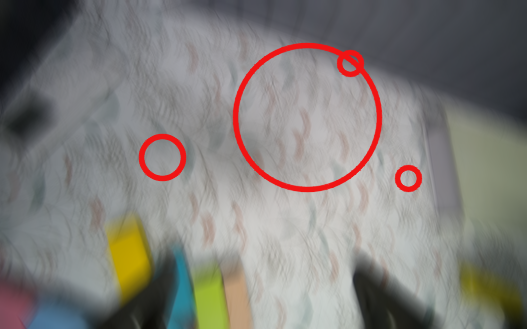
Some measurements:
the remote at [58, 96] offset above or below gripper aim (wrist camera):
up 0.055 m
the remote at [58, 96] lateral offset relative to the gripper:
left 0.255 m
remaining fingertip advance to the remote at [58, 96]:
0.178 m
